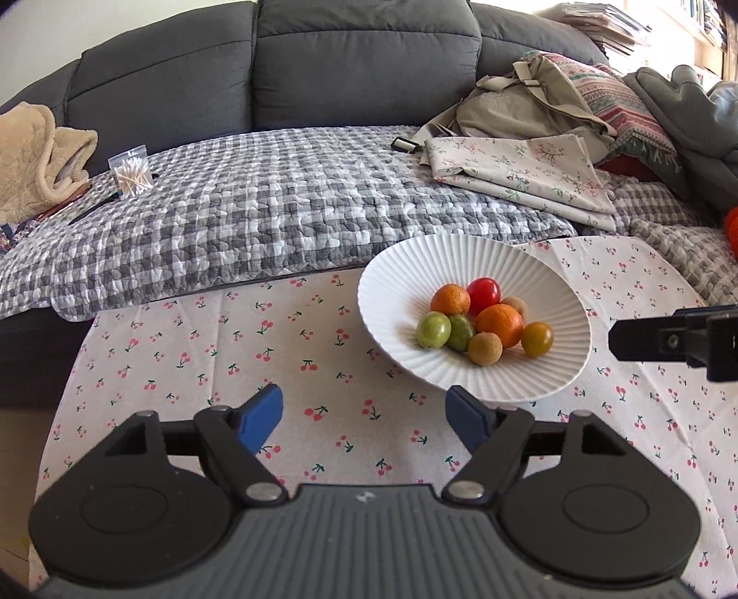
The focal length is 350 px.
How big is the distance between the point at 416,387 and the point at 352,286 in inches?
5.38

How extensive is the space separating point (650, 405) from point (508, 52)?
0.954 metres

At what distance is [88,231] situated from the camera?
1.198 ft

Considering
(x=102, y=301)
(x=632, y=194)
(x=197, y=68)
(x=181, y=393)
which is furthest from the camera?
(x=197, y=68)

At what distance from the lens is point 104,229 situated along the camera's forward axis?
1.202 ft

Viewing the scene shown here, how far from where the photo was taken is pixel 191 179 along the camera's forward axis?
1.528 ft

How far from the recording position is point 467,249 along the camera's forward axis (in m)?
0.360

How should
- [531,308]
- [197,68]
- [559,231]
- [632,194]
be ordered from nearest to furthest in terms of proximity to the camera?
1. [531,308]
2. [559,231]
3. [632,194]
4. [197,68]

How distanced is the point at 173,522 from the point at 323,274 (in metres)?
0.339

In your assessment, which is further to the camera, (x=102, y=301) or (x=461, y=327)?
(x=102, y=301)

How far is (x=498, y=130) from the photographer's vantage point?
602mm

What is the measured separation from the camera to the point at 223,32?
614 mm

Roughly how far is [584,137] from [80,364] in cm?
86.1

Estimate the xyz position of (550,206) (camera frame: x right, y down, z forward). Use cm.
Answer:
(26.5, -14.8, 42.3)

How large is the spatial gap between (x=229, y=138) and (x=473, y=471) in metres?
0.816

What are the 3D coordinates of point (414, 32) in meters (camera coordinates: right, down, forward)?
(0.127, -0.702, 0.655)

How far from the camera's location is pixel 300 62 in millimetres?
667

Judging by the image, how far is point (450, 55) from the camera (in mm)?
675

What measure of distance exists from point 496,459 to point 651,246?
553mm

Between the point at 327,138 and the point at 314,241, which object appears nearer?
the point at 314,241

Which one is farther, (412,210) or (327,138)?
(327,138)

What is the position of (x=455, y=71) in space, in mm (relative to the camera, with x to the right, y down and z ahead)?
(227, -598, 690)

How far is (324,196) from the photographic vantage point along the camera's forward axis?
403mm
